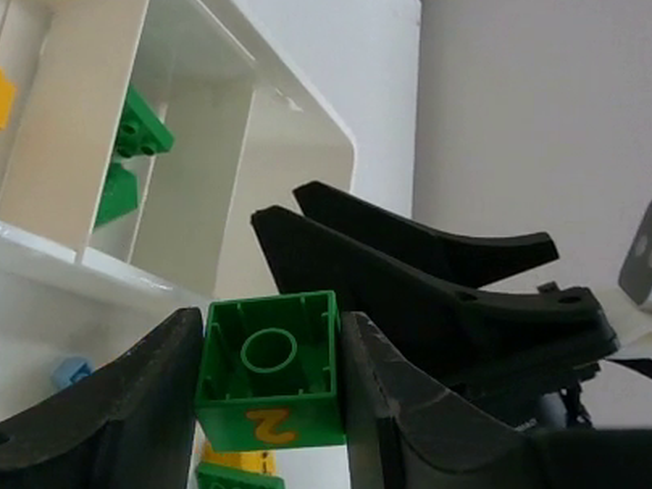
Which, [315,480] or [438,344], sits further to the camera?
[315,480]

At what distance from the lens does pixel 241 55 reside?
32.2cm

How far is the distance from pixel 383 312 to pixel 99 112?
0.143 meters

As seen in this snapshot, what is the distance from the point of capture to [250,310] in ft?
0.487

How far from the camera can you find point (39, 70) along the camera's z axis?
29.0 cm

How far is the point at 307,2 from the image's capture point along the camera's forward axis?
1.804 feet

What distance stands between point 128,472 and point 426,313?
15.6cm

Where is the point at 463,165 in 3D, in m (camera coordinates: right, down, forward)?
(0.177, -0.102, 0.822)

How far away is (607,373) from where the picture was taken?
0.720 metres

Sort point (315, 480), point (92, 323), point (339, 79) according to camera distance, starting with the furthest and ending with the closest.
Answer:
point (339, 79) → point (315, 480) → point (92, 323)

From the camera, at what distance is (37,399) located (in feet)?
0.977

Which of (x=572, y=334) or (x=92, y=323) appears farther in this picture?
(x=92, y=323)

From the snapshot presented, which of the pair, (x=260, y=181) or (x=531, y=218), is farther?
(x=531, y=218)

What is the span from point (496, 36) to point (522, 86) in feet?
0.258

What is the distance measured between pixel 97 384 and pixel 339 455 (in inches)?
21.66

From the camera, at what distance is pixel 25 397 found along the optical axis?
0.956 feet

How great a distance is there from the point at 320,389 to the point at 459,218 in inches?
27.49

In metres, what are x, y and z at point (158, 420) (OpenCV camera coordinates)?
(-0.027, 0.028, 0.099)

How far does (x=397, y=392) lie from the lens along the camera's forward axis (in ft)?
0.305

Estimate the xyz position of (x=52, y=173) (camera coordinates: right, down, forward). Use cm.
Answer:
(-11.5, -3.0, 26.2)

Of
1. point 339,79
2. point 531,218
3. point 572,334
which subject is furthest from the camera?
point 531,218

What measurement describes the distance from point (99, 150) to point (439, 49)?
689 millimetres

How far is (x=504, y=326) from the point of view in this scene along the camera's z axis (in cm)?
21.5
